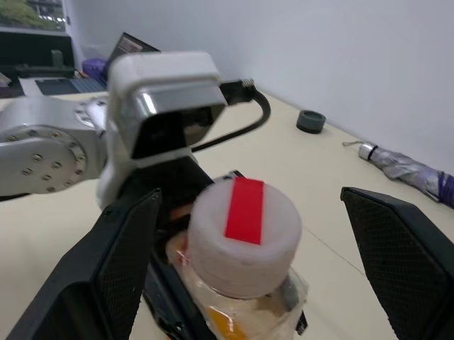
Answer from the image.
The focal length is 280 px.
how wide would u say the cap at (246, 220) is 1.5 in
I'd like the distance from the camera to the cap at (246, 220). 3.8 in
